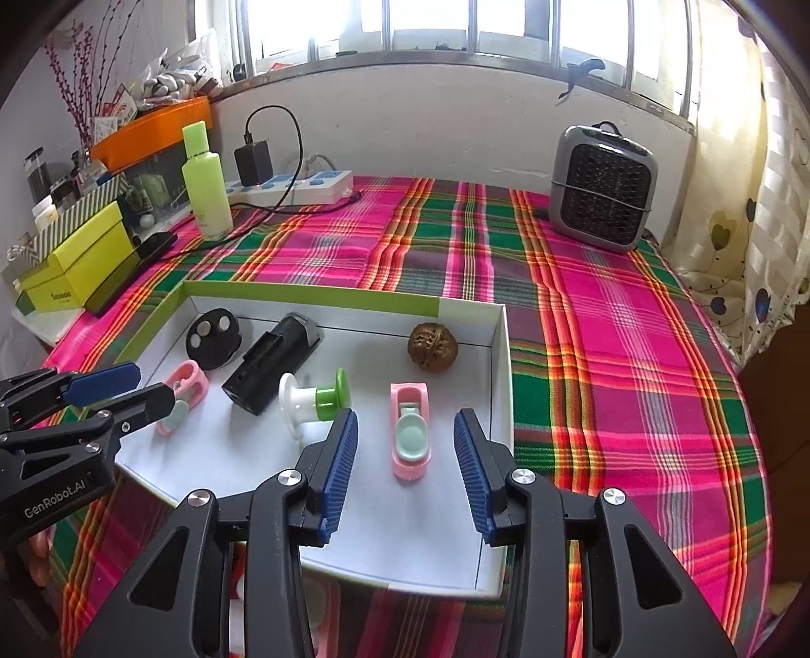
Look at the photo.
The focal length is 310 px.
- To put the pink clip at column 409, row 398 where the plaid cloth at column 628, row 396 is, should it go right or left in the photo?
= right
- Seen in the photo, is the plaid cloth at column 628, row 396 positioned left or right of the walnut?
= right
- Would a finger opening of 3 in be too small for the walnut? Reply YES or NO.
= NO
